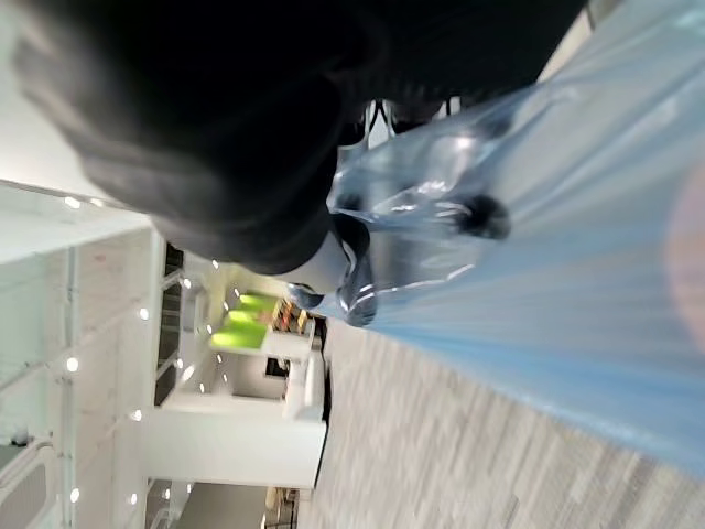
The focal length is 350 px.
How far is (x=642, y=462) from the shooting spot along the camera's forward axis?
2.171 ft

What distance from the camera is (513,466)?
933 millimetres

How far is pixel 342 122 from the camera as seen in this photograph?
0.212 feet

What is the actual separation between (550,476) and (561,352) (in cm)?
92.2

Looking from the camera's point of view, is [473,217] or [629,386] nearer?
[473,217]

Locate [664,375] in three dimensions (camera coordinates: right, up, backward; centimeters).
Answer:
(12.9, -3.8, -13.5)

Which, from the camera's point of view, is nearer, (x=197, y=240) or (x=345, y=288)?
(x=197, y=240)

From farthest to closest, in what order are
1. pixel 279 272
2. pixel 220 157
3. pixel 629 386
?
1. pixel 629 386
2. pixel 279 272
3. pixel 220 157

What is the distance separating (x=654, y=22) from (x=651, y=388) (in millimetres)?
132

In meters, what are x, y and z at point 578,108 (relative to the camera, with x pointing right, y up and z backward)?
(0.078, 0.056, -0.113)

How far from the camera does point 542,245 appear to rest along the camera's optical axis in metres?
0.110

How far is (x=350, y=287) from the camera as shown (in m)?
0.103

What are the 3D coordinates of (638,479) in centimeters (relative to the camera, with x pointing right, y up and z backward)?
(58.3, -38.9, -66.1)

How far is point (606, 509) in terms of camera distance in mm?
702

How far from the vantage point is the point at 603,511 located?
708mm

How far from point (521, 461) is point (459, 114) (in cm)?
107.2

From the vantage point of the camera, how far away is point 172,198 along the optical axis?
2.03 inches

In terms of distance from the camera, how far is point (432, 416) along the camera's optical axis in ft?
4.299

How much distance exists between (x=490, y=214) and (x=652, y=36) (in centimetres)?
8.2

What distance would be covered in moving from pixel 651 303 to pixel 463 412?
116.7 centimetres

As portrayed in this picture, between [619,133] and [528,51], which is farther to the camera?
[619,133]

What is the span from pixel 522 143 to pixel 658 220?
0.152ft

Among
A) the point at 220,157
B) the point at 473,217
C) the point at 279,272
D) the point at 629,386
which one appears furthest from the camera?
the point at 629,386
